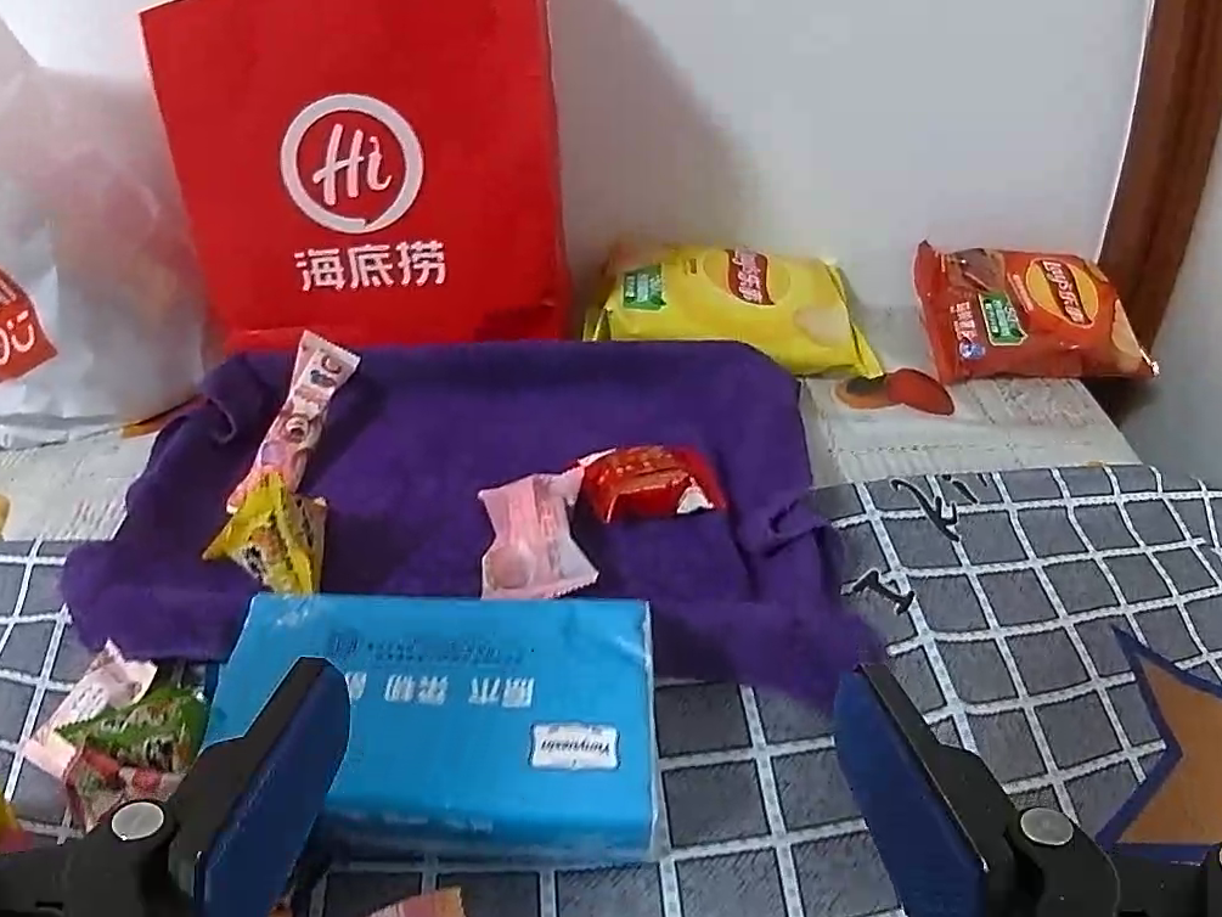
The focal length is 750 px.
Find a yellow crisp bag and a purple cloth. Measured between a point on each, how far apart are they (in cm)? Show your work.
Yellow crisp bag: pixel (783, 305), depth ≈ 46.8 cm
Purple cloth: pixel (426, 427), depth ≈ 43.6 cm
Difference in the image plane ≈ 23.7 cm
Depth difference = 46.8 - 43.6 = 3.2 cm
Total distance = √(difference in the image plane² + depth difference²) = √(23.7² + 3.2²) = 23.9 cm
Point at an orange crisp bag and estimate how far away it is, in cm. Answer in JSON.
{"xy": [1000, 311], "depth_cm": 46.2}
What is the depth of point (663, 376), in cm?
44.0
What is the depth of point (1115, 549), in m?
0.34
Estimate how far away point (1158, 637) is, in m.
0.29
